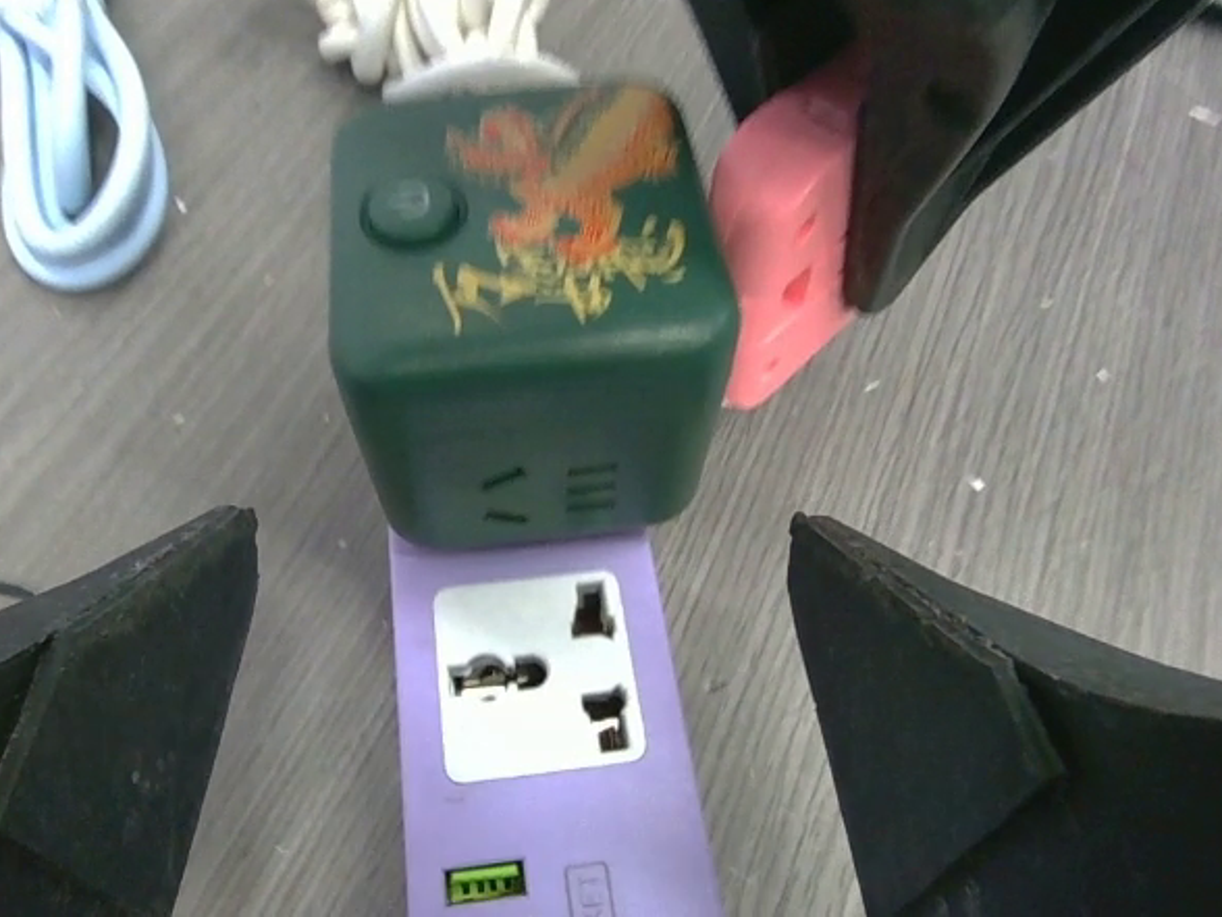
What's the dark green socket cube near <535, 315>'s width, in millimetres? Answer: 55 millimetres
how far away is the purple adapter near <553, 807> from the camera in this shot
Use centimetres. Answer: 14.5 centimetres
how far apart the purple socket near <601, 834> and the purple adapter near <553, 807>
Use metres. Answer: 0.009 metres
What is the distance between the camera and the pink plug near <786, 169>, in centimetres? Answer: 14.0 centimetres
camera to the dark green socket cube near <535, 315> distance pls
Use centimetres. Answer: 11.9 centimetres
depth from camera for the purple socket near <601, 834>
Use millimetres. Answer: 143 millimetres
